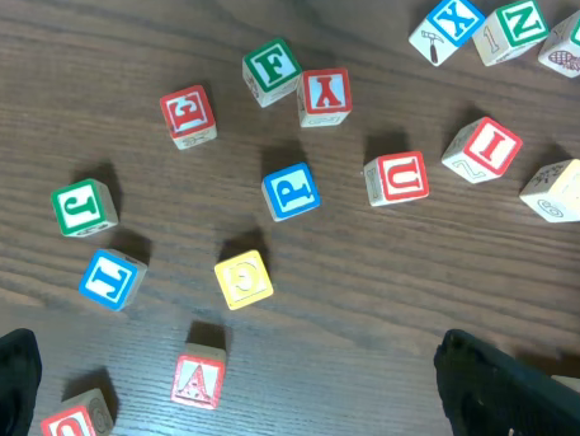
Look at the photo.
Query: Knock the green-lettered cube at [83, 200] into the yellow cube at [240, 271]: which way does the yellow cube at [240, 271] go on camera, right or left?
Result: Right.
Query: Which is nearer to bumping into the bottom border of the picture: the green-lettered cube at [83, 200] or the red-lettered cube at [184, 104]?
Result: The green-lettered cube.
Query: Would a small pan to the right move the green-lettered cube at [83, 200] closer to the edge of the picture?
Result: Yes.
